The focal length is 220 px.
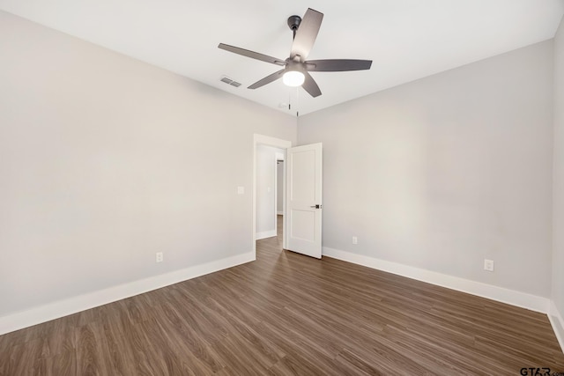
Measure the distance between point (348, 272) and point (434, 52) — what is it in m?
3.05

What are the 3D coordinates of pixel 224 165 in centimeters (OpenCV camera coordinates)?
(-92, -37, 351)

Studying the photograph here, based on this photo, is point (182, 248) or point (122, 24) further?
point (182, 248)

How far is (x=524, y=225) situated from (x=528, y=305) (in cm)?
85

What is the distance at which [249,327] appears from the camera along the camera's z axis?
204cm

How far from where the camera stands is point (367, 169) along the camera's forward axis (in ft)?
12.0

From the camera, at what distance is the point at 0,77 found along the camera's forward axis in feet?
6.29

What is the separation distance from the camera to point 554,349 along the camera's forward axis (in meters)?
1.78

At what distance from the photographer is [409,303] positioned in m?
2.47

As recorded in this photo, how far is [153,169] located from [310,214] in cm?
267

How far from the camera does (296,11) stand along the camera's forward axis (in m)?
1.88

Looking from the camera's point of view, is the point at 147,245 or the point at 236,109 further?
the point at 236,109

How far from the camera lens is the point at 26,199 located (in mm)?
2018

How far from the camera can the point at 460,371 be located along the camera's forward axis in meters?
1.57

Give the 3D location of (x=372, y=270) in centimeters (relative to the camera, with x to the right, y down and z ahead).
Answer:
(142, 130, 343)

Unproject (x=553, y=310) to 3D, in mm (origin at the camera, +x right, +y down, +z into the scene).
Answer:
(2605, 1174, 2098)

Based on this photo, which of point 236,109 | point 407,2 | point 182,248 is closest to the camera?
point 407,2

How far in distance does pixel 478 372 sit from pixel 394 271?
1770mm

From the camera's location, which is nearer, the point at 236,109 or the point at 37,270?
the point at 37,270

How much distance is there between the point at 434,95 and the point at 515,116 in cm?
89

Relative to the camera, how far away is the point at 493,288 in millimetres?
2527

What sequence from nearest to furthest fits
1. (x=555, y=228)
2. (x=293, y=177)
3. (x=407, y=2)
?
(x=407, y=2)
(x=555, y=228)
(x=293, y=177)

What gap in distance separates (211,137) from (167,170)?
32.1 inches
